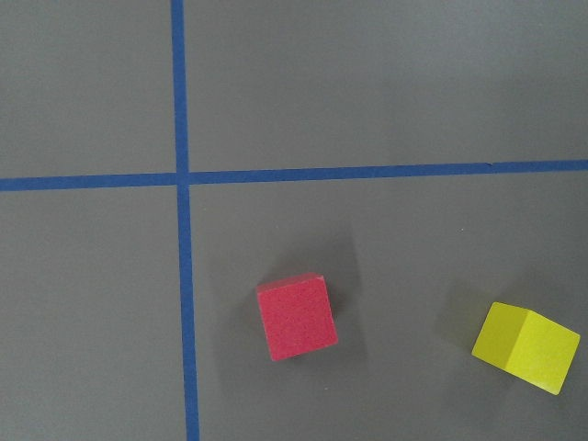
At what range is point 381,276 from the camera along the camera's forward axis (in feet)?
1.194

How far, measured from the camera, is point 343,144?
364 millimetres

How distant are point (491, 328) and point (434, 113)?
0.191 metres

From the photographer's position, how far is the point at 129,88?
345 mm

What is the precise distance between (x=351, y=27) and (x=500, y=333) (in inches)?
11.26

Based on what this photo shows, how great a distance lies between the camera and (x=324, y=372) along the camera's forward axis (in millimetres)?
355

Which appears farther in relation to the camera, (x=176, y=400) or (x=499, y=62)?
(x=499, y=62)

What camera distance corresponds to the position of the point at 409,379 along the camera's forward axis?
1.193 ft

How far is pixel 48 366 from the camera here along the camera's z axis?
32.9 centimetres

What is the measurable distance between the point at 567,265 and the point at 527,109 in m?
0.145

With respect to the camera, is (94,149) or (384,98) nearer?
(94,149)

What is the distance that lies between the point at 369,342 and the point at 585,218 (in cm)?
23.1

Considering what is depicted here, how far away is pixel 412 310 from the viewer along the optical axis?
366 mm

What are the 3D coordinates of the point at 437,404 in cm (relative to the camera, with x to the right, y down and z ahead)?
(12.4, 15.7, 36.6)

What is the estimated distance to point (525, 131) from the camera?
1.262ft

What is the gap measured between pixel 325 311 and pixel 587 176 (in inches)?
11.12

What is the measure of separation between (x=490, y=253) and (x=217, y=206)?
241mm

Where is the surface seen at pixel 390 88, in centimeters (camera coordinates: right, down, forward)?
(8.3, -11.6, 37.1)

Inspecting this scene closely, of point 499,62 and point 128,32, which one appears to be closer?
point 128,32

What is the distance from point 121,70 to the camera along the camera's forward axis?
13.56 inches

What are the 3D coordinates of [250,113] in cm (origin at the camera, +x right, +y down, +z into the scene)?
(-3.6, -9.1, 35.6)
